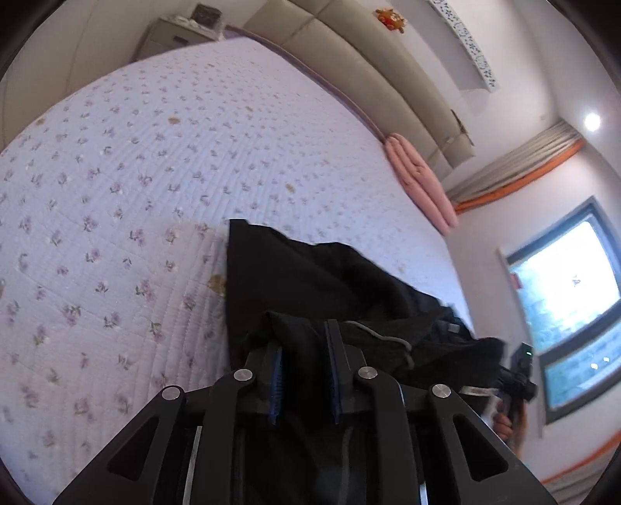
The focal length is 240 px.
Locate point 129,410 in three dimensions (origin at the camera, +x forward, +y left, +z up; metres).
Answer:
(0.108, 0.121, -0.099)

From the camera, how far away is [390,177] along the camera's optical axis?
1021 mm

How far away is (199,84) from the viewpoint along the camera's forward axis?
0.320 metres

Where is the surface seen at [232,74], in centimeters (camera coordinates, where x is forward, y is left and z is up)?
(42.9, 17.9, 46.6)

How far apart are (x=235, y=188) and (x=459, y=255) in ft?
7.504

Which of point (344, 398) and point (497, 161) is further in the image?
point (497, 161)

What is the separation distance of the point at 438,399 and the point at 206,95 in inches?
18.91

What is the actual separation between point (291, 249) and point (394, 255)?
0.403 m

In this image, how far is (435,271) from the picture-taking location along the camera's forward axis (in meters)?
0.844

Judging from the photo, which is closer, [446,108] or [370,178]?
[370,178]

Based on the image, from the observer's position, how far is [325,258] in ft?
0.860

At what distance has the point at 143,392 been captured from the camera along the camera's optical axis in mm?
122

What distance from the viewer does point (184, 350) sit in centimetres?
16.1

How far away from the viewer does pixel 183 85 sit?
0.288 m

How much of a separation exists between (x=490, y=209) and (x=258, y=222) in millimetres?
2420

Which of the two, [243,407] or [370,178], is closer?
[243,407]

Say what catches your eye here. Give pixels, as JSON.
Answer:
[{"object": "ceiling light", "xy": [593, 121]}, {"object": "overexposed window", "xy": [563, 288]}]

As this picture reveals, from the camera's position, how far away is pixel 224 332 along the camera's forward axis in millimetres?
192
